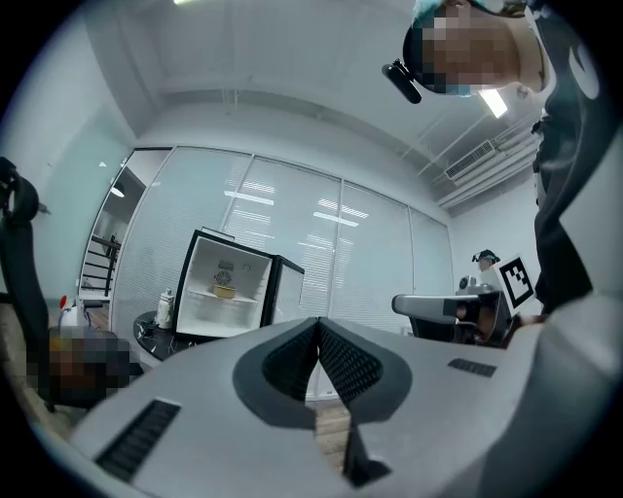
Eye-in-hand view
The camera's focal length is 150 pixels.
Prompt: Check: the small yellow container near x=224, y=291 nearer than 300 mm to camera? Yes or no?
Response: No

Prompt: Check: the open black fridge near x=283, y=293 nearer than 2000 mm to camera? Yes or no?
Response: Yes

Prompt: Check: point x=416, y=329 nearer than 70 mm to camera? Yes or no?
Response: No

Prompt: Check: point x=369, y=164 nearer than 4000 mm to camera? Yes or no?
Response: Yes

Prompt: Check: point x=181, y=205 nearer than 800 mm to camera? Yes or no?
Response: No

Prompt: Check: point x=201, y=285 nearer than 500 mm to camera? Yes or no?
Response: No

